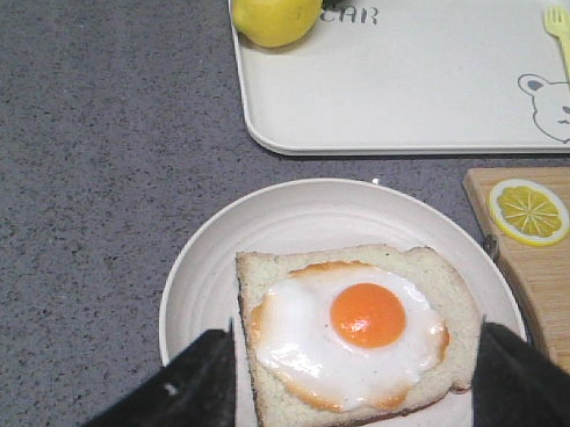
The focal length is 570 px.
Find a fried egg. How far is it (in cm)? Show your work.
Pixel: (347, 333)
Edge pixels: (287, 278), (408, 389)
Size in pixels = sqrt((408 - 287)**2 + (389 - 278)**2) = 164 px
Real size ~ 8.8 cm
Depth = focal length * real size / size in pixels = 570 * 8.8 / 164 = 30.6 cm
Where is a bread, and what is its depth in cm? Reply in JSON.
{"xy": [286, 418], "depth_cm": 27.6}
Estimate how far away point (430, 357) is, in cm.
30.6
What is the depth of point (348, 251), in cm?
34.2
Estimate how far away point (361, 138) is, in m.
0.437
